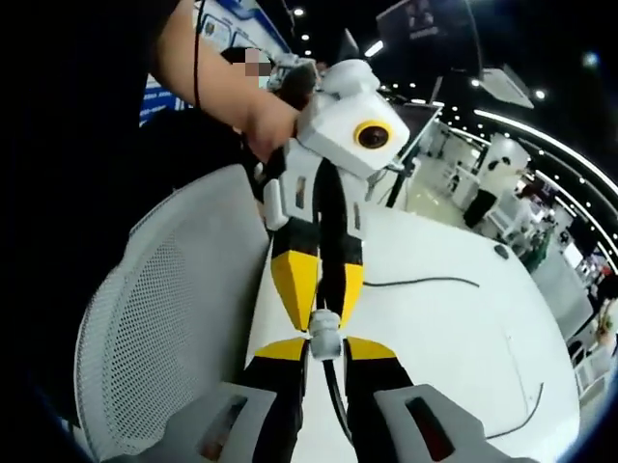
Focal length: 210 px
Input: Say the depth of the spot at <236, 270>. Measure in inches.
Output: Maybe 11.9in.
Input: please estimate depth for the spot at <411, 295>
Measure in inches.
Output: Around 14.6in.
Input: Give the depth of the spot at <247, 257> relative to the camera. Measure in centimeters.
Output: 33.7cm or so.
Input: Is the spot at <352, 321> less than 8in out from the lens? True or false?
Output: false
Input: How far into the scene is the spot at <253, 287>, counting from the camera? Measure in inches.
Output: 13.0in from the camera.
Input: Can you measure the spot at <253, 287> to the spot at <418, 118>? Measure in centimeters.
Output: Best guess: 67.5cm.
